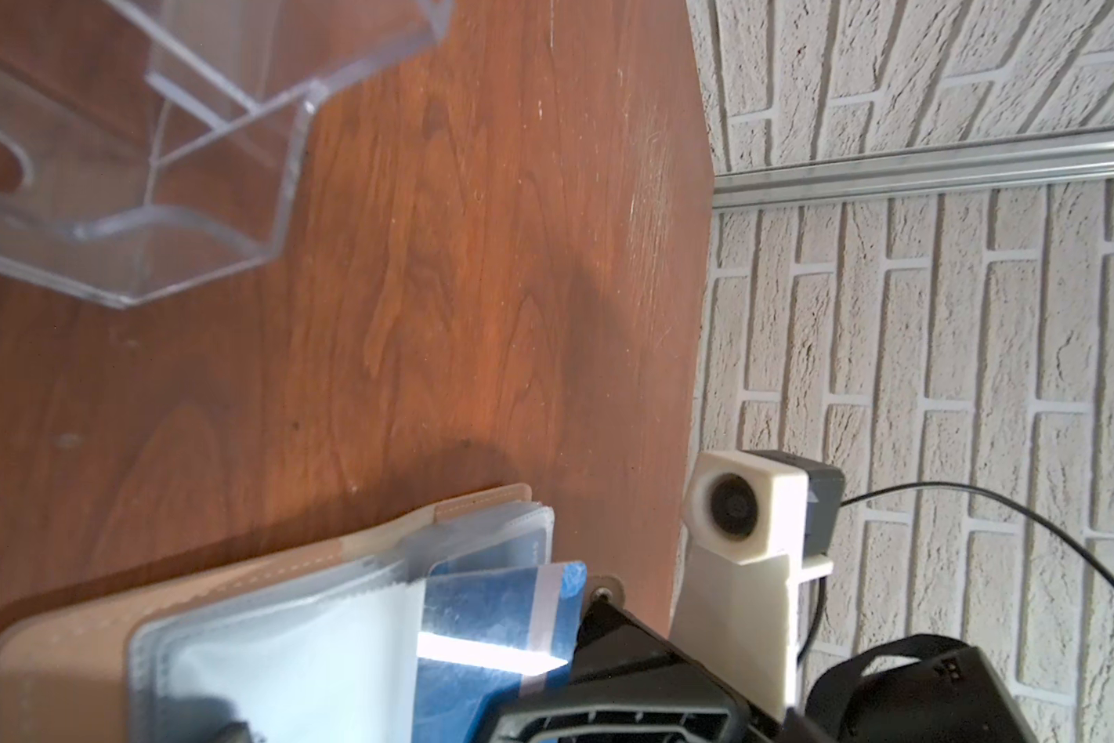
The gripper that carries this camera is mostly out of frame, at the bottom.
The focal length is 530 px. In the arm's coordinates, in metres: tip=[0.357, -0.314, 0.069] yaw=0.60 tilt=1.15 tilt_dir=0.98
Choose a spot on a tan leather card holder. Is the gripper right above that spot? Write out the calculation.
Tan leather card holder: at (56, 668)
Going straight down, the gripper lands at: (337, 677)
Error right in the image: about -0.044 m
Error up in the image: about 0.023 m
Image right, in the arm's axes = (cos(yaw), sin(yaw)) = (cos(0.60), sin(0.60)) = (0.825, 0.565)
Image up, in the arm's axes = (-sin(yaw), cos(yaw)) = (-0.565, 0.825)
Move = error right * image right + error up * image up = -0.044 * (0.825, 0.565) + 0.023 * (-0.565, 0.825) = (-0.049, -0.006) m
New position = tip + move = (0.357, -0.314) + (-0.049, -0.006) = (0.308, -0.320) m
Distance to move = sqrt((-0.049)^2 + (-0.006)^2) = 0.049 m
Lined up (within 0.02 m)? 0.049 >= 0.02, so no
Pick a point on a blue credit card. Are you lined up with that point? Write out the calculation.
Blue credit card: at (493, 617)
Going straight down, the gripper lands at: (337, 677)
Error right in the image: about 0.041 m
Error up in the image: about -0.002 m
Image right, in the arm's axes = (cos(yaw), sin(yaw)) = (cos(0.60), sin(0.60)) = (0.825, 0.565)
Image up, in the arm's axes = (-sin(yaw), cos(yaw)) = (-0.565, 0.825)
Move = error right * image right + error up * image up = 0.041 * (0.825, 0.565) + (-0.002) * (-0.565, 0.825) = (0.035, 0.022) m
New position = tip + move = (0.357, -0.314) + (0.035, 0.022) = (0.392, -0.292) m
Distance to move = sqrt(0.035^2 + 0.022^2) = 0.041 m
Lined up (within 0.02 m)? 0.041 >= 0.02, so no
